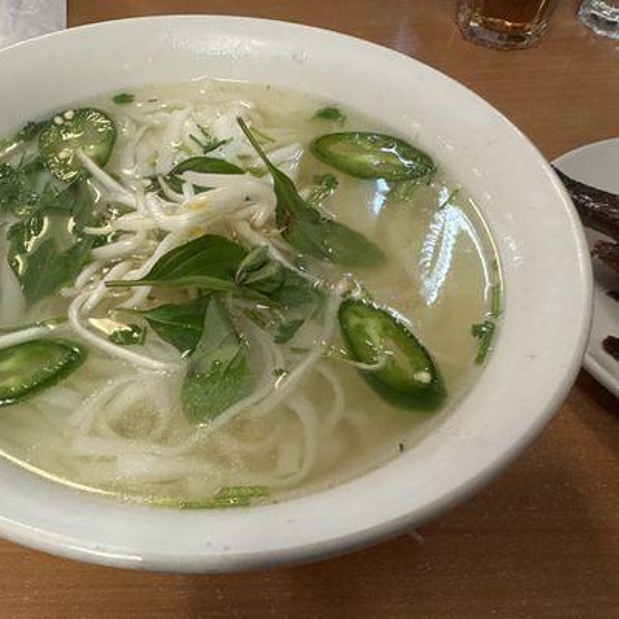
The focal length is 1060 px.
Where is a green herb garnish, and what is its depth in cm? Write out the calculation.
Pixel: (314, 223)
Endpoints: (239, 124), (375, 265)
Apparent span = sqrt((375 - 239)^2 + (265 - 124)^2) = 196 px
True span ≈ 5.2 cm
Distance from the camera = focal length * true span / apparent span = 1060 * 5.2 / 196 = 28.1 cm
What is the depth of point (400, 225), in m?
0.30
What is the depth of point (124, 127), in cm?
32.7
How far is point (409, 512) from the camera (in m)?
0.20
